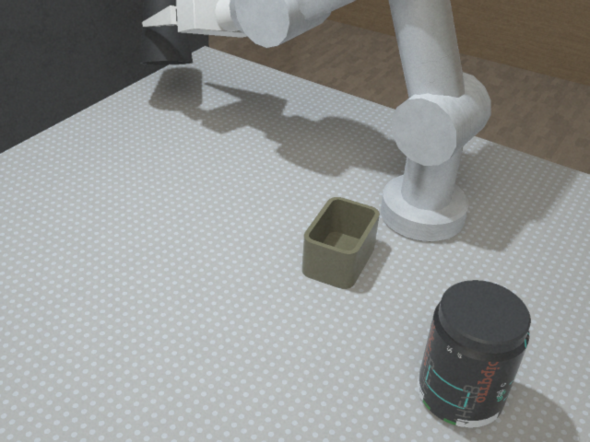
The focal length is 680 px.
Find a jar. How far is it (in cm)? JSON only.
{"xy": [473, 353], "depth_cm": 58.4}
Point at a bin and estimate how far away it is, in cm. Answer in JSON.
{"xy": [343, 234], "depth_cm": 86.2}
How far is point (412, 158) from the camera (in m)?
0.808
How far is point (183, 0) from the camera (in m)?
0.899
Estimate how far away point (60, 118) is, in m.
1.049
